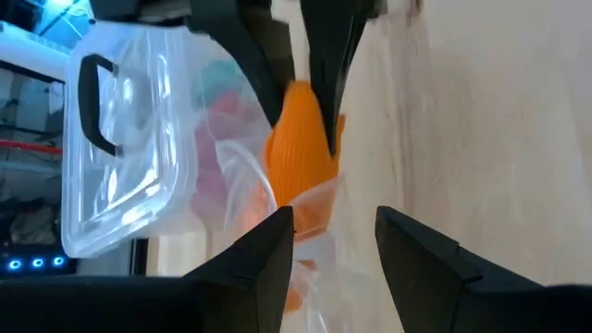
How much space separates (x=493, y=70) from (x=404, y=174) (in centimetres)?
11.9

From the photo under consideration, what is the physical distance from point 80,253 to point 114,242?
49 millimetres

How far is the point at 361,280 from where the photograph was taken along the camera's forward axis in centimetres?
29.5

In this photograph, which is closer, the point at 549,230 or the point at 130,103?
the point at 549,230

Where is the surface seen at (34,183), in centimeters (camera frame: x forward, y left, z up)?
(262.2, 233.8, -12.3)

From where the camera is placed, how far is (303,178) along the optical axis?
5.52 inches

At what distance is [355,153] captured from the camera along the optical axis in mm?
321

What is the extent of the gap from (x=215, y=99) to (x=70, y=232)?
197 mm

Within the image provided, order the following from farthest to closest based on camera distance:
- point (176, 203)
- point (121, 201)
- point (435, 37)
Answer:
point (435, 37), point (121, 201), point (176, 203)

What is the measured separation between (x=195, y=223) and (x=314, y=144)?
11.78 inches

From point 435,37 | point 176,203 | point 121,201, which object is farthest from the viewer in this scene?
point 435,37

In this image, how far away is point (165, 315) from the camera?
3.7cm

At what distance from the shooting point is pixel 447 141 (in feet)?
0.902

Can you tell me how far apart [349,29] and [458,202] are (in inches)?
7.95

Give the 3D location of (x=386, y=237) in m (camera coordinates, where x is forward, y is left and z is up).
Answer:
(0.091, -0.027, -0.021)

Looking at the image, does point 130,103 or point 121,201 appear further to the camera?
point 130,103

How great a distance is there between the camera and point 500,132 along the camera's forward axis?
0.833 ft

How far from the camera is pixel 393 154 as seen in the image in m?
0.299

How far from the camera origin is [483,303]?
0.160 ft

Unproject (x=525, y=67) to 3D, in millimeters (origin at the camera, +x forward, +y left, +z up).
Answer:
(251, -193, 86)

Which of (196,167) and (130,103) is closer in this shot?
(196,167)

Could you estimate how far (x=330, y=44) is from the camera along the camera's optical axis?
130mm

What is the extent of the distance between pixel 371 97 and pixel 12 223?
323.7 centimetres
